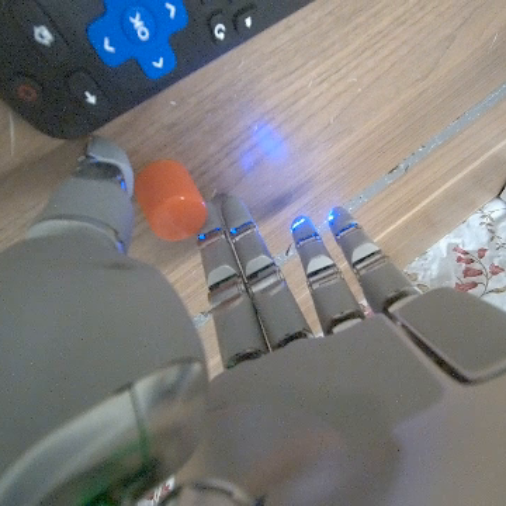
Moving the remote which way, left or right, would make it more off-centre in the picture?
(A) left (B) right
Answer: (A)
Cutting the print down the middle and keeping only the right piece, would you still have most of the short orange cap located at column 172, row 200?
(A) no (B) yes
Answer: (A)
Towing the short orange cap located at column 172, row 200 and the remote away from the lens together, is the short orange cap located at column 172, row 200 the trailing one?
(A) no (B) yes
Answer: (A)
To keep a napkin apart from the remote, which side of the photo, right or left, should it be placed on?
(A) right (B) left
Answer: (A)
